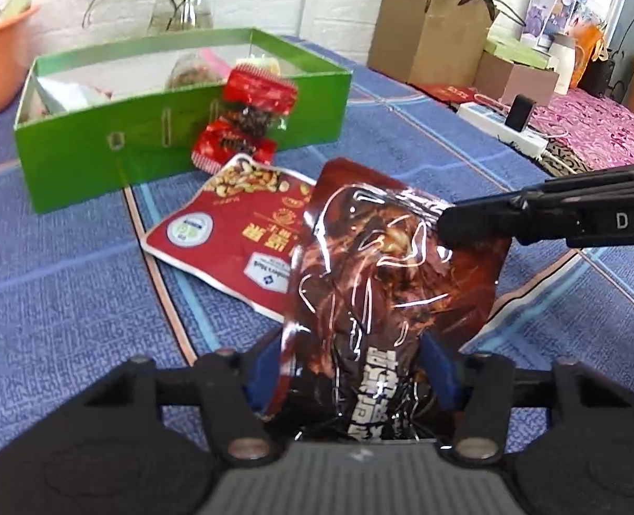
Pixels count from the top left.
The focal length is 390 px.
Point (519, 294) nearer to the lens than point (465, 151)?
yes
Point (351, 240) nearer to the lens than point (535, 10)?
yes
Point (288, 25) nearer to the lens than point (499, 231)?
no
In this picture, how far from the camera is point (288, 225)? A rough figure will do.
9 inches from the camera.
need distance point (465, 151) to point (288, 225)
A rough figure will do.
My estimate is 10 inches.
